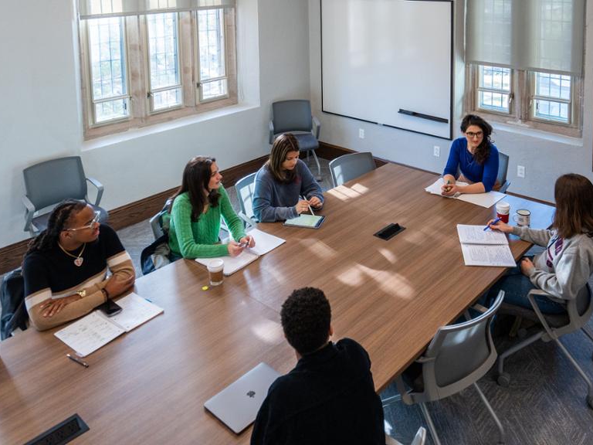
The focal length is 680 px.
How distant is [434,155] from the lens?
23.3ft

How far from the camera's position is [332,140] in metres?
8.23

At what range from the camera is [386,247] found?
4096mm

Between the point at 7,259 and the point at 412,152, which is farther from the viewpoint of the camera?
the point at 412,152

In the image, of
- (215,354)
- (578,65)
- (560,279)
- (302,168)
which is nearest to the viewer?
(215,354)

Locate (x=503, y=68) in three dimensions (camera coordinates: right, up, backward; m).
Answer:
(1.98, 1.48, -6.40)

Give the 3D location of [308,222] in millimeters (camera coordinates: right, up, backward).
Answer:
(78, -2, -4366)

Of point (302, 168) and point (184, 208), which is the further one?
point (302, 168)

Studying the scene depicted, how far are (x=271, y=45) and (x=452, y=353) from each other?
5155 mm

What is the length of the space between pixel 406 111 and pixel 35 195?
3.76m

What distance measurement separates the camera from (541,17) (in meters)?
5.83

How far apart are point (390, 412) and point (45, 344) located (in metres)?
1.91

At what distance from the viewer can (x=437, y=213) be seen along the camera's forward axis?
4592 mm

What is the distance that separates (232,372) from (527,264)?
1.95 metres

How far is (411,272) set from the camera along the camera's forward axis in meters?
3.79

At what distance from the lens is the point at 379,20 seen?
23.5ft

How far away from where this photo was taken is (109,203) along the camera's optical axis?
20.9ft

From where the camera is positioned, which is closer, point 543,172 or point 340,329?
point 340,329

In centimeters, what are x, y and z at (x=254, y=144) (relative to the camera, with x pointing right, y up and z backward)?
(-47, 89, -773)

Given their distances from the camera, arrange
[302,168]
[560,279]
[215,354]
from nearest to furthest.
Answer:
[215,354] < [560,279] < [302,168]

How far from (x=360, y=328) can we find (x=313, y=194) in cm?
169

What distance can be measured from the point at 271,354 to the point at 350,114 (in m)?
5.20

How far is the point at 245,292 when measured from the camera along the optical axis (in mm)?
3594
